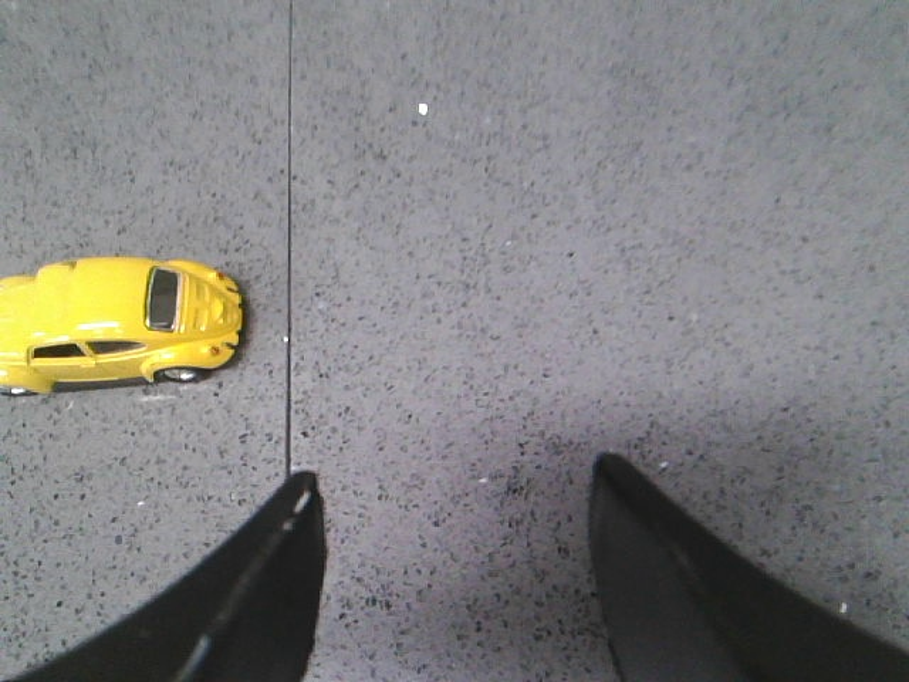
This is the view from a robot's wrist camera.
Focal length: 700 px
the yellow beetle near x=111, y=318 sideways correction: 13 cm left
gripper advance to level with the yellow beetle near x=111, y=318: 14 cm
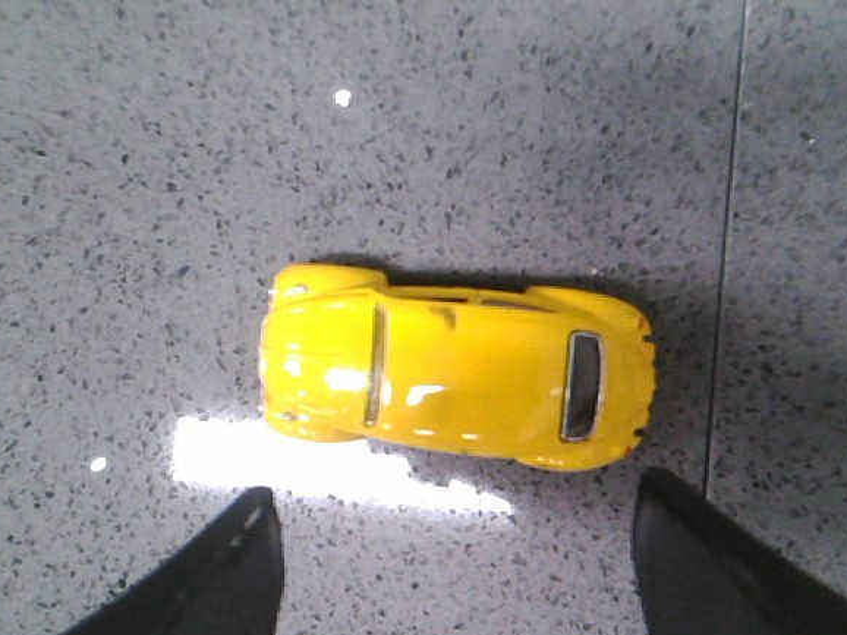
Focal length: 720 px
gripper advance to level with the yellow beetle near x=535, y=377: 6 cm
